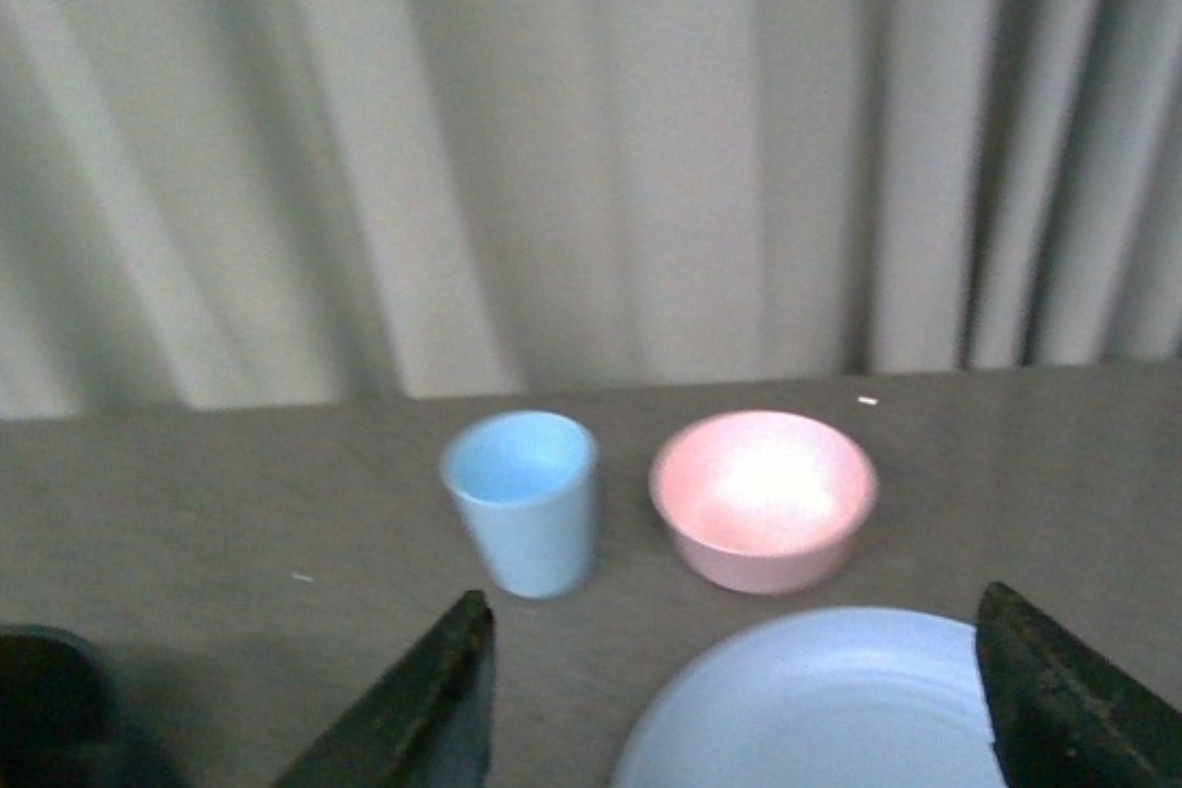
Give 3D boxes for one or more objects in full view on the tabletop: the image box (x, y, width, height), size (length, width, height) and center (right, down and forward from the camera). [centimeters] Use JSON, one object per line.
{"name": "pink bowl", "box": [650, 410, 227, 185], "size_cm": [11.9, 11.9, 4.4], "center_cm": [10.0, 6.7, 50.3]}

